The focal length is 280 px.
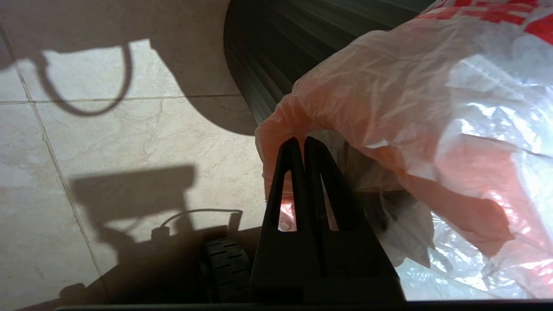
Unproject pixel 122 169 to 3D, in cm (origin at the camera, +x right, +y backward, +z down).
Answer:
(-19.2, -35.5, 1.3)

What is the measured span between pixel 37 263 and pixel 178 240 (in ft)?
0.62

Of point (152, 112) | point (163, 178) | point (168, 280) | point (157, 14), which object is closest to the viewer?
point (157, 14)

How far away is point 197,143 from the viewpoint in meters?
0.38

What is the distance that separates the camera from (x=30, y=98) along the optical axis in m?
0.27

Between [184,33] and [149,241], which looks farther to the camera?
[149,241]

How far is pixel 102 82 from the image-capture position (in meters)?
0.28

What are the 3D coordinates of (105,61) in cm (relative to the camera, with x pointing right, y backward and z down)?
(-16.5, -27.4, -9.4)

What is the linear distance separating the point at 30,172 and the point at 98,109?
0.352ft

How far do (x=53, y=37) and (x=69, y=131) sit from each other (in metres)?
0.10

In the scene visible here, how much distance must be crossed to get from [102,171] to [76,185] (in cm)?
3.4

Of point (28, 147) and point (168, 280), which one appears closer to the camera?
point (28, 147)

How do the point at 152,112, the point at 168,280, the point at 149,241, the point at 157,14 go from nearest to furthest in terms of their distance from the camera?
1. the point at 157,14
2. the point at 152,112
3. the point at 149,241
4. the point at 168,280

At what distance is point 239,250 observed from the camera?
46.9 cm

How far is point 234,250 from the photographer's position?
46.9cm

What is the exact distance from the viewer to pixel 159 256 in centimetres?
49.3

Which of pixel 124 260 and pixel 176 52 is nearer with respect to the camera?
pixel 176 52

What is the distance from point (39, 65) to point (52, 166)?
0.12m

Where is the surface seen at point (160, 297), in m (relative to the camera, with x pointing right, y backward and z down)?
(-0.205, -0.506, 0.249)

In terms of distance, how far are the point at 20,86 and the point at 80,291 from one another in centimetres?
36.3

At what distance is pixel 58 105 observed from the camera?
0.28 metres

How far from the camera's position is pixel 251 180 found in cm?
46.9

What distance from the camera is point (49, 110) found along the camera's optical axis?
0.28 m
